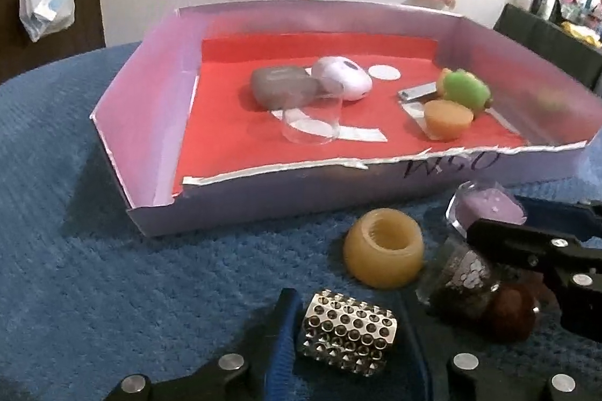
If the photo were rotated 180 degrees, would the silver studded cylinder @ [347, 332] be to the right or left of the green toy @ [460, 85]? right
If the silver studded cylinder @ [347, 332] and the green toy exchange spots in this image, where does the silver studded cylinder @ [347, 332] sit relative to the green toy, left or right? right
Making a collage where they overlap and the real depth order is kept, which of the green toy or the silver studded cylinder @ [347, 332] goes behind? the green toy
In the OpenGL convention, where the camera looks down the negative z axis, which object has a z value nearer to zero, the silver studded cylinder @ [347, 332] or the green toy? the silver studded cylinder
